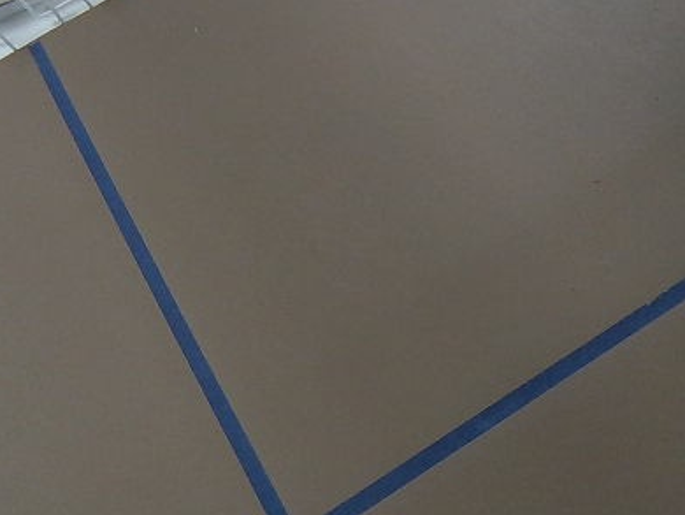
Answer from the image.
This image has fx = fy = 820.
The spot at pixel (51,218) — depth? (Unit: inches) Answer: The range from the camera to the spot at pixel (51,218) is 21.1 inches.
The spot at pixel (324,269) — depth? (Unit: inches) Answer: The range from the camera to the spot at pixel (324,269) is 19.5 inches.
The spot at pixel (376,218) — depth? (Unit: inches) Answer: The range from the camera to the spot at pixel (376,218) is 19.7 inches.
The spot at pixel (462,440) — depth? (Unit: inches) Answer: The range from the camera to the spot at pixel (462,440) is 17.6 inches.
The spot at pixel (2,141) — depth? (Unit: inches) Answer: The range from the camera to the spot at pixel (2,141) is 22.3 inches.
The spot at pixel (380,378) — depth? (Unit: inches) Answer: The range from the camera to the spot at pixel (380,378) is 18.3 inches.
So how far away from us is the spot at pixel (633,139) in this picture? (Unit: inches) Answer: The spot at pixel (633,139) sits 19.4 inches from the camera.
